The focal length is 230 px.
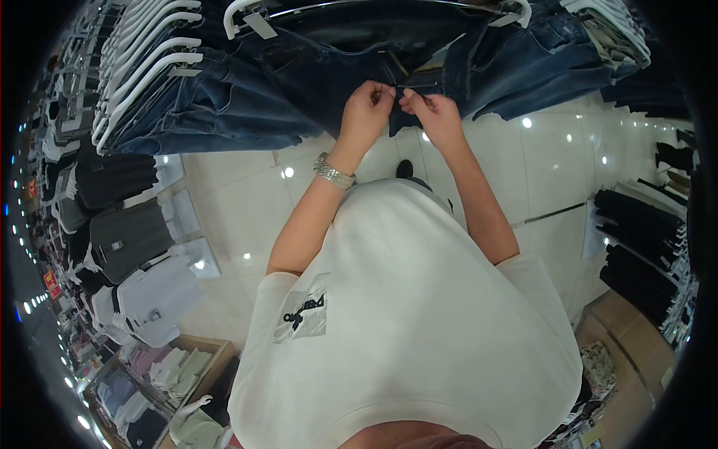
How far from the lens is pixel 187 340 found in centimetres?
186.0

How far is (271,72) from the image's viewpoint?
28.2 centimetres

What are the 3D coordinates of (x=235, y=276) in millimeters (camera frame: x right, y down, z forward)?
(-1089, 500, 1786)

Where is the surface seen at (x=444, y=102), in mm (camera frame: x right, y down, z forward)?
(128, -174, 286)

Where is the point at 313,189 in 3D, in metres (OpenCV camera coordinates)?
(-0.072, -0.050, 0.359)

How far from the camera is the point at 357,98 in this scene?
1.043 ft

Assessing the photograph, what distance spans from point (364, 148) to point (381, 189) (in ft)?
0.297

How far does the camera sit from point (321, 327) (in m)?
0.217

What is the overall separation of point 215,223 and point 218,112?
1665 millimetres

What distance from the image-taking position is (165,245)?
4.171 feet

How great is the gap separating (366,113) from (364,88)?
0.049m

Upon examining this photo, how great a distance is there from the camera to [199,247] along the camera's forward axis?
1733 millimetres

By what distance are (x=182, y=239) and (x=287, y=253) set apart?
2123 millimetres

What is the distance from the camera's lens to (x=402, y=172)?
4.719ft

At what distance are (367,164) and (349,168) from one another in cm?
123.3

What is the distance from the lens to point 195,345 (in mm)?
1959

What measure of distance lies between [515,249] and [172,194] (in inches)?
93.52

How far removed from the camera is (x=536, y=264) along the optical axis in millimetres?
301
